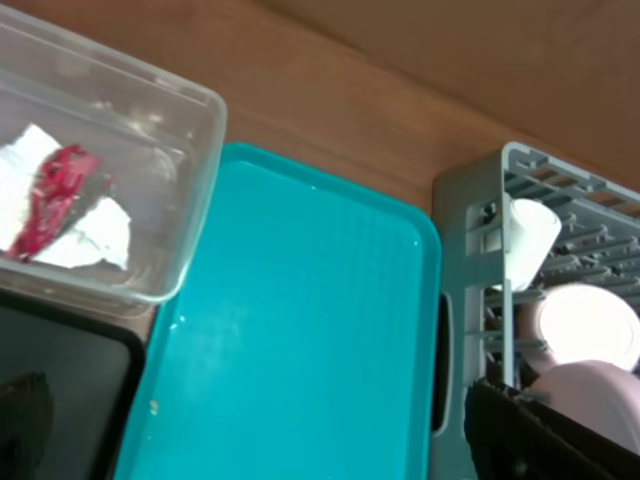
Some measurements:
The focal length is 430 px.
tool tip to the teal tray at <284, 394>, distance please
I need it in m. No need to be exact. Digits only.
=> 0.35
